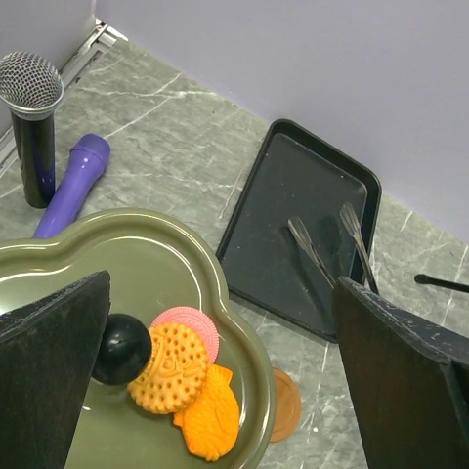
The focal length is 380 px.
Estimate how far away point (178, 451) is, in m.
0.213
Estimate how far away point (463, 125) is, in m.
0.586
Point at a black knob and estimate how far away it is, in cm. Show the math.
Location: (124, 354)
Edges: (116, 384), (134, 318)
Span in the image = sqrt((134 - 116)**2 + (384 - 318)**2) = 68 px
Physical span ~ 2.7 cm
Distance = focal length * physical span / span in the image = 380 * 2.7 / 68 = 15.1 cm
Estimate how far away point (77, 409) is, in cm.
12.1
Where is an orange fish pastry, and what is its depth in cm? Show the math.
Location: (209, 422)
Edges: (188, 451), (232, 392)
Span in the image = sqrt((232 - 188)**2 + (451 - 392)**2) = 74 px
Physical span ~ 3.8 cm
Distance = focal length * physical span / span in the image = 380 * 3.8 / 74 = 19.5 cm
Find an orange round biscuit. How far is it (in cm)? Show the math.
Location: (170, 383)
Edges: (155, 413), (187, 327)
Span in the image = sqrt((187 - 155)**2 + (413 - 327)**2) = 92 px
Physical span ~ 4.7 cm
Distance = focal length * physical span / span in the image = 380 * 4.7 / 92 = 19.4 cm
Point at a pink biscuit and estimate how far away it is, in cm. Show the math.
Location: (190, 317)
Edges: (165, 311), (218, 344)
Span in the image = sqrt((218 - 165)**2 + (344 - 311)**2) = 62 px
Physical span ~ 3.8 cm
Distance = focal length * physical span / span in the image = 380 * 3.8 / 62 = 23.3 cm
